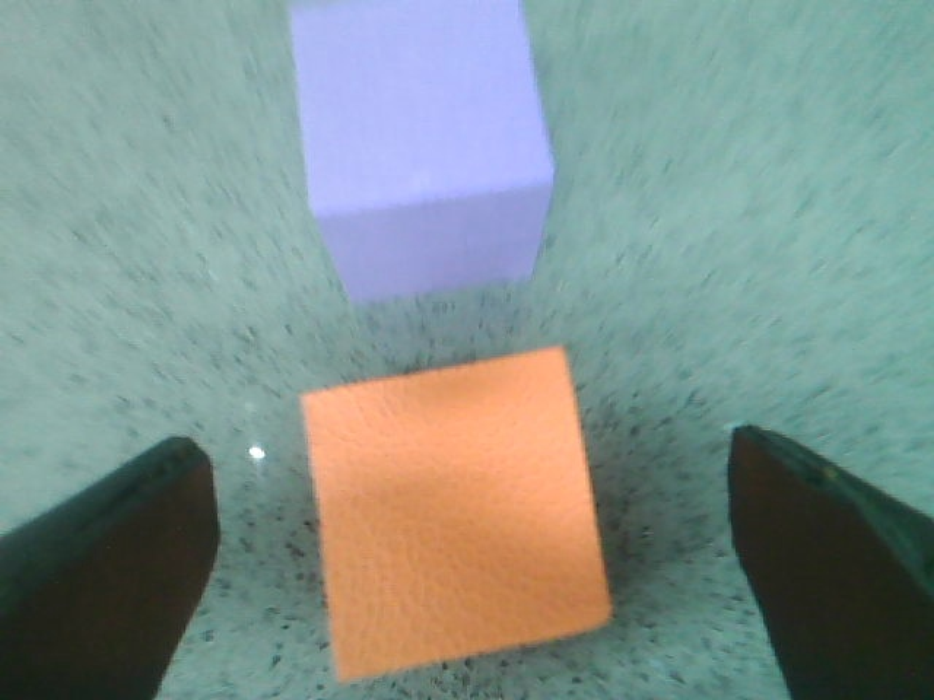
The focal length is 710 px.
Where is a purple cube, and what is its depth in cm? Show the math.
Position in the image: (425, 139)
Edge pixels: (304, 154), (546, 126)
Apparent span = sqrt((546 - 304)^2 + (154 - 126)^2) = 244 px
Physical span: about 6.2 cm
Distance from the camera = focal length * physical span / apparent span = 710 * 6.2 / 244 = 18.0 cm
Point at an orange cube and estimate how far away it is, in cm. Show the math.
Position in the image: (454, 511)
Edge pixels: (426, 371), (478, 654)
Apparent span = sqrt((478 - 426)^2 + (654 - 371)^2) = 288 px
Physical span: about 5.9 cm
Distance from the camera = focal length * physical span / apparent span = 710 * 5.9 / 288 = 14.5 cm
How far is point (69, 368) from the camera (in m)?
0.226
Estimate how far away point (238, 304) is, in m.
0.233
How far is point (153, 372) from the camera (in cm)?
22.5
